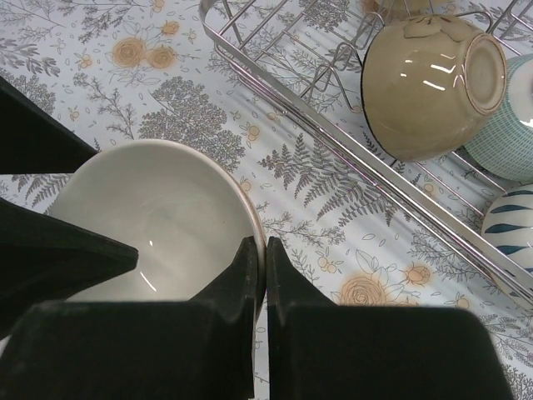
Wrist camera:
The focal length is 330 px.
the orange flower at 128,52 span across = 3.8 cm
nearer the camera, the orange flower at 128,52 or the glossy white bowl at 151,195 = the glossy white bowl
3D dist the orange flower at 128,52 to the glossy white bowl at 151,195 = 27.4 cm
